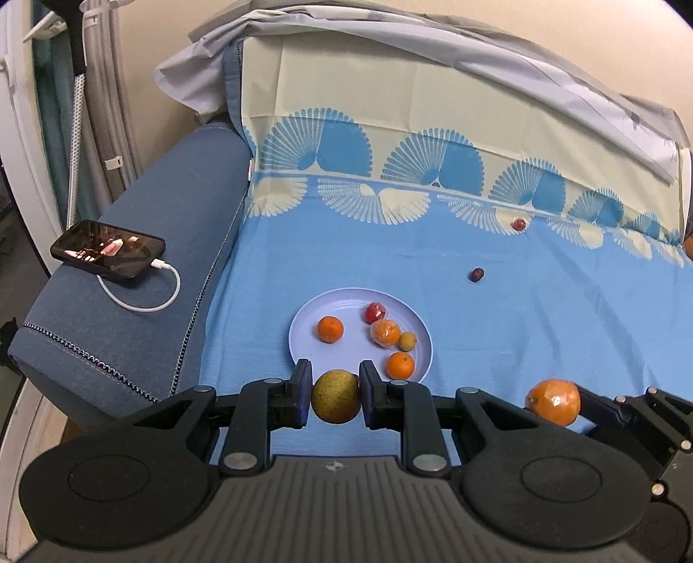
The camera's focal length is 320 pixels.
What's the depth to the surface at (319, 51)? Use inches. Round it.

23

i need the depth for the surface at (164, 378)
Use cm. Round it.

31

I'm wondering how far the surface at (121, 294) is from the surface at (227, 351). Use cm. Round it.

17

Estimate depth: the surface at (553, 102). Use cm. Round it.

59

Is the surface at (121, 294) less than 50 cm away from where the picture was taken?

yep

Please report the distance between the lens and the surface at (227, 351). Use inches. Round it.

17

